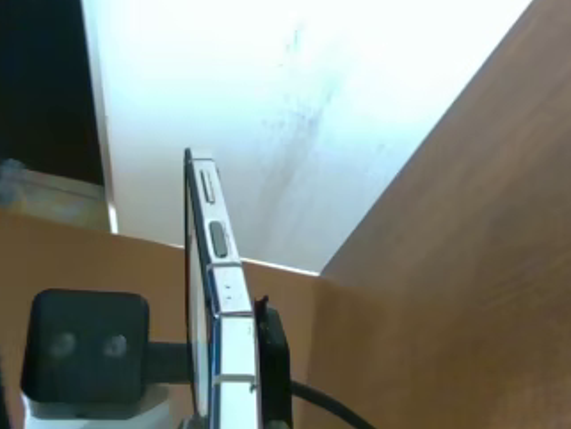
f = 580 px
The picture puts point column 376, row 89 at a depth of 59.6 centimetres.
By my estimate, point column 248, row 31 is 55.3 centimetres from the camera.
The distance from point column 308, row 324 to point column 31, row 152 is 54.9 centimetres.
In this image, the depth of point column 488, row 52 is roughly 53.4 centimetres.
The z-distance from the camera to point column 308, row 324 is 101.3 centimetres.
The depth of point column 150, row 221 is 95.9 centimetres.
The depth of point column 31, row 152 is 91.5 centimetres.
